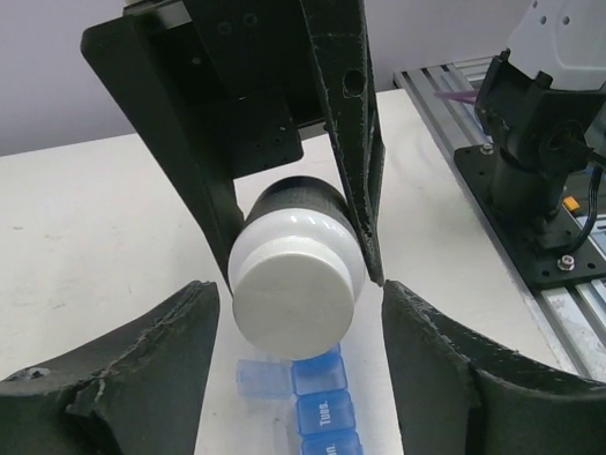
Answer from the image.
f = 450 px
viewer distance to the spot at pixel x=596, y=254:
15.5 inches.
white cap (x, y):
x=294, y=288
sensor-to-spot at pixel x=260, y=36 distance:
6.8 inches.
